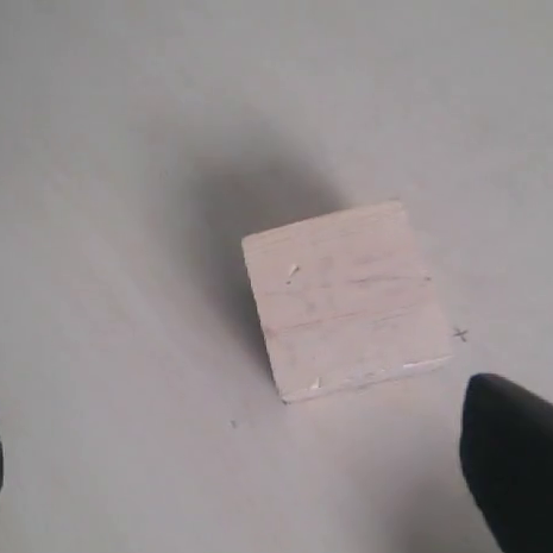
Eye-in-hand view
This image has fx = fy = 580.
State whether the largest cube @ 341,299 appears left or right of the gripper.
right
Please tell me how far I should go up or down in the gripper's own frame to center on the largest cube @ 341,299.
down by 1.5 inches
